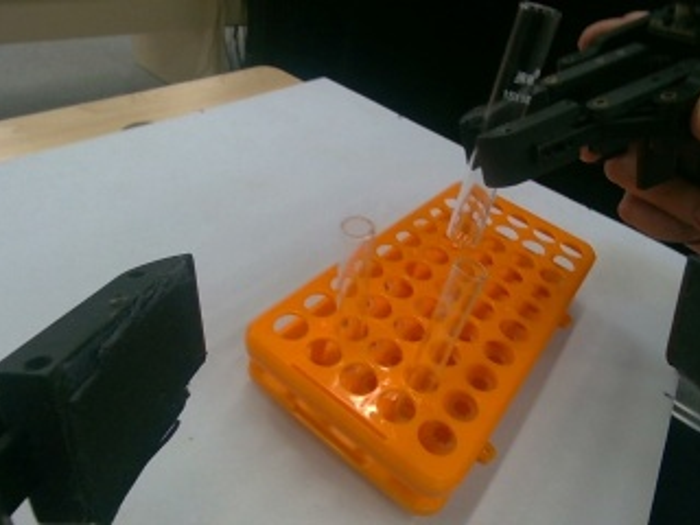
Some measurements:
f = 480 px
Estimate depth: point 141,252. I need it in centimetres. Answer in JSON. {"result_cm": 33.9}
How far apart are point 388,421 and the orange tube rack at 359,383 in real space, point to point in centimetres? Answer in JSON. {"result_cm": 2.6}
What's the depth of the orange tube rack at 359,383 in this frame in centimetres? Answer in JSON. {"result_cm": 23.2}
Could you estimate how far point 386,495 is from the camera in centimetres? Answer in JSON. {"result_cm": 23.6}
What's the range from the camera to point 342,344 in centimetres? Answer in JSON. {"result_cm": 24.2}
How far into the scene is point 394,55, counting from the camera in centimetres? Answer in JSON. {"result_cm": 126.4}
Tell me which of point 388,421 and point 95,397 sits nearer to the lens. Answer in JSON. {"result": "point 95,397"}
